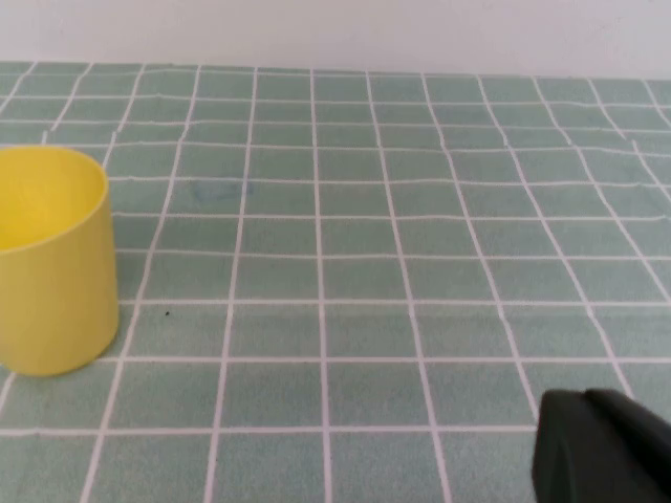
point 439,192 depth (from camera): 0.44 m
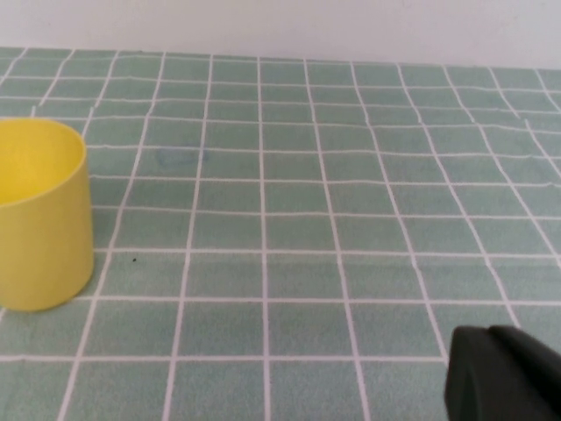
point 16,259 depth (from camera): 0.26 m
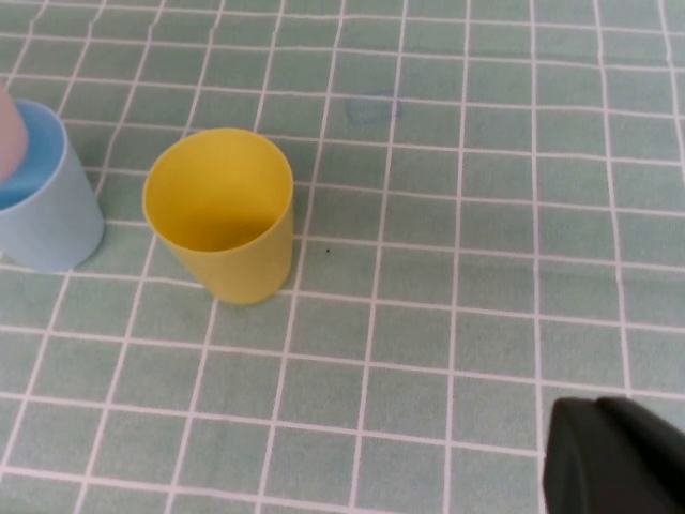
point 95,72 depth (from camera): 0.49 m
